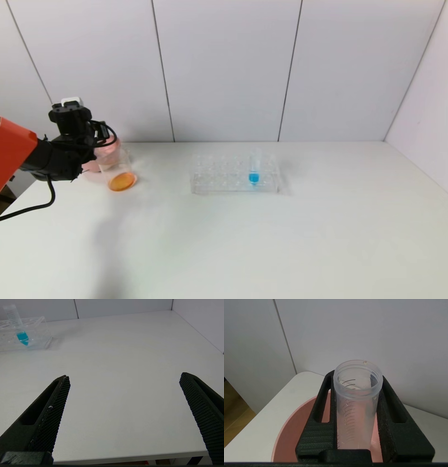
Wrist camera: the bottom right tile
- distance from camera to the pink bowl at (291, 434): 7 inches
- the spot at pixel (437, 308) observed depth: 6 inches
- nearer to lens (the spot at pixel (412, 334) / the spot at pixel (444, 398)): the spot at pixel (412, 334)
- 3D dist the pink bowl at (291, 434) to the spot at pixel (284, 315): 8 inches
